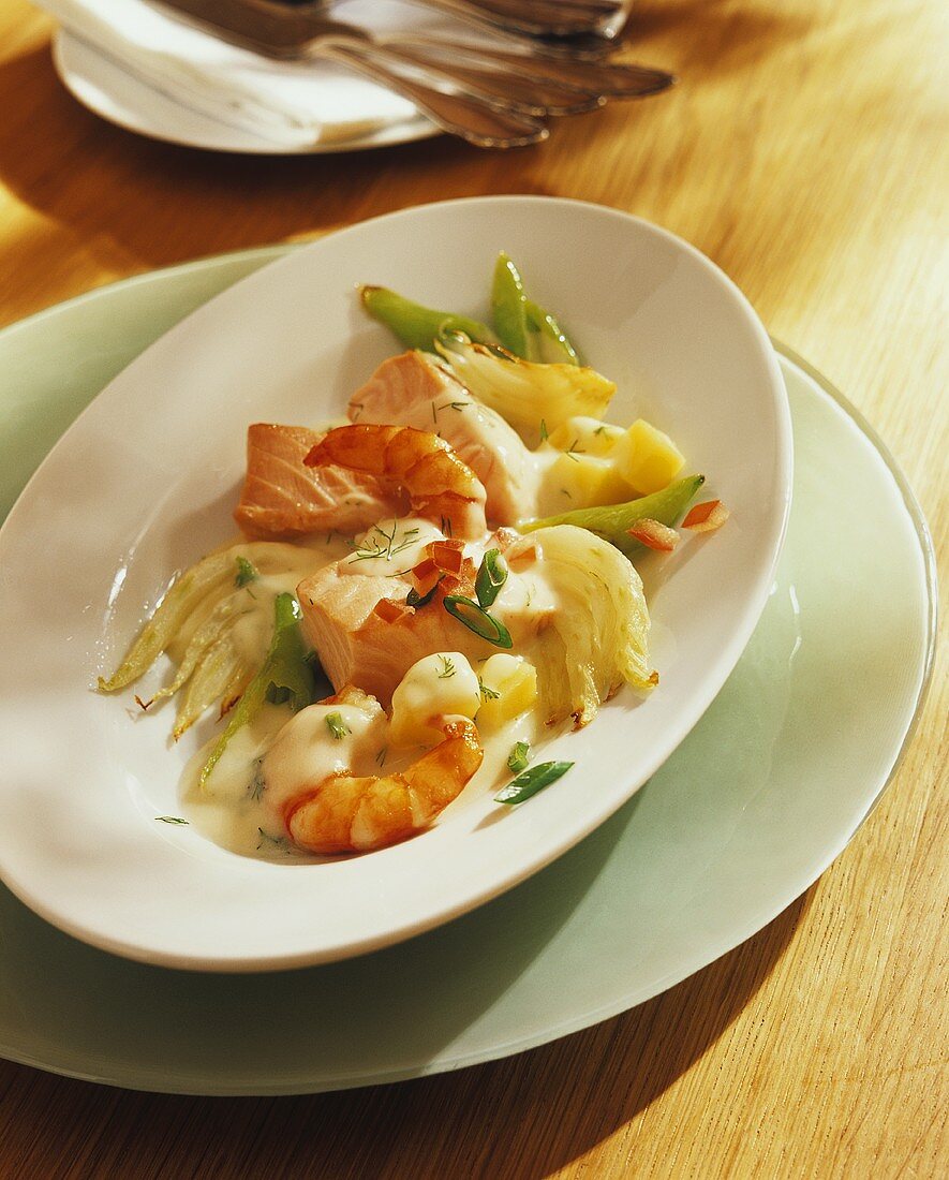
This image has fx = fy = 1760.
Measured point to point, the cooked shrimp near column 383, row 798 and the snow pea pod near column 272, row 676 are 79 mm apart.
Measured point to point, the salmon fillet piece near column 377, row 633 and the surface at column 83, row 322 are 203 mm apart.
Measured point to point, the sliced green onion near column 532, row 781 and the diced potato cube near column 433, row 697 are 39 mm apart.
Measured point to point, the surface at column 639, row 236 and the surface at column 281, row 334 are 125 mm apart.
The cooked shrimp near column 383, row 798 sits 452 mm from the camera.
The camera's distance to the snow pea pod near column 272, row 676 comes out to 517 mm.
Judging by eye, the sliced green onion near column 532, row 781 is 452 mm from the camera.
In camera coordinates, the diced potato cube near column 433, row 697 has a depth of 473 mm.
